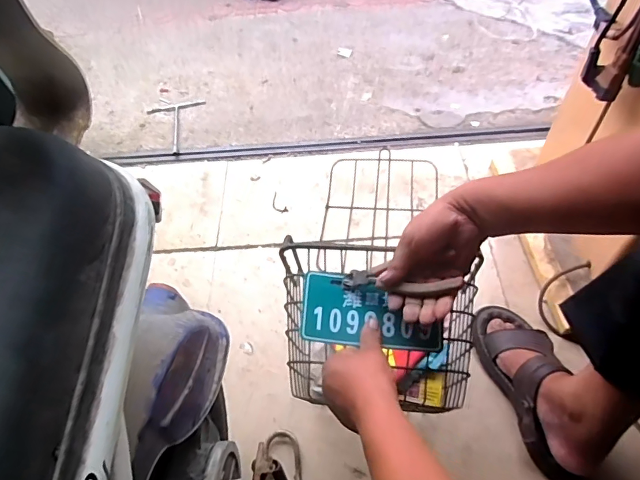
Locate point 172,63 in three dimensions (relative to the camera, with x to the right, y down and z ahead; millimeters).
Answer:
(-559, -665, 1649)

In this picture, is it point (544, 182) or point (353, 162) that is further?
point (353, 162)

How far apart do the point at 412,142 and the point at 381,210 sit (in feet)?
0.870

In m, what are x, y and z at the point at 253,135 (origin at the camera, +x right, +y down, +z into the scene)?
(-0.186, -0.294, 1.228)

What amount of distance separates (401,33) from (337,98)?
0.497 metres

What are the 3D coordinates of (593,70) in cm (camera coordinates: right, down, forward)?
(42.1, -26.0, 67.2)

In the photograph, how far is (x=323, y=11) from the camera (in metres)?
1.871

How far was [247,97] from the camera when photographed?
1.409 metres

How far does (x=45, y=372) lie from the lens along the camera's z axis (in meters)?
0.201

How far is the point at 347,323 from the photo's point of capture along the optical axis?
0.573 metres

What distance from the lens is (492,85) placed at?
52.58 inches

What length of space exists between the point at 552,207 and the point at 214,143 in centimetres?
97.4

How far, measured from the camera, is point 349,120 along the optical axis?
1239mm

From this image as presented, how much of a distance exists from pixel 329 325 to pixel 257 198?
56.9 cm

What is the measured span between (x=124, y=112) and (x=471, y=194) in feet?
4.160

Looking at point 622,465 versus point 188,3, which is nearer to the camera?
point 622,465

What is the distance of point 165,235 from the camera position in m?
1.026

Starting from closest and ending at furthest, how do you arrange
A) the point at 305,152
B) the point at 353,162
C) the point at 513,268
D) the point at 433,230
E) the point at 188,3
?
the point at 433,230
the point at 513,268
the point at 353,162
the point at 305,152
the point at 188,3

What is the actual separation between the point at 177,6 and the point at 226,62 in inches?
28.47

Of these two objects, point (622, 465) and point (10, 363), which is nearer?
point (10, 363)

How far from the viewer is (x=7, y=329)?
0.193 metres

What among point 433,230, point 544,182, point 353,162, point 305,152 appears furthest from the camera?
point 305,152

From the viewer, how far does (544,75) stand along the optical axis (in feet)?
4.559
